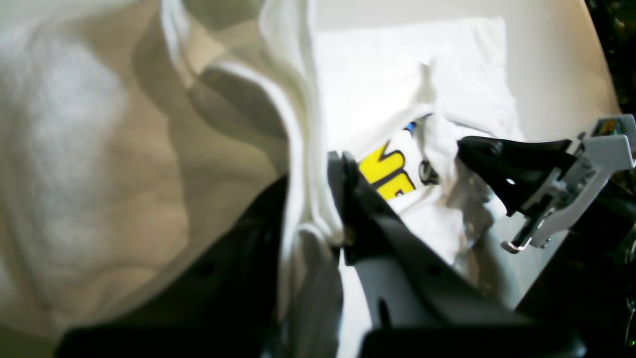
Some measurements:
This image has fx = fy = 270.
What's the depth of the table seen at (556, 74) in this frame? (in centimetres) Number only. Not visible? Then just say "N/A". 49.3
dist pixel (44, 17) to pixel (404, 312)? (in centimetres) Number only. 19.8
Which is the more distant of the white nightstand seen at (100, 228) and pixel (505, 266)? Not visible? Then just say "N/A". N/A
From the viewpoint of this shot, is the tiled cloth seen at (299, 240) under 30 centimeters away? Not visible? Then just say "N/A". N/A
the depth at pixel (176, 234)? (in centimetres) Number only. 14.0
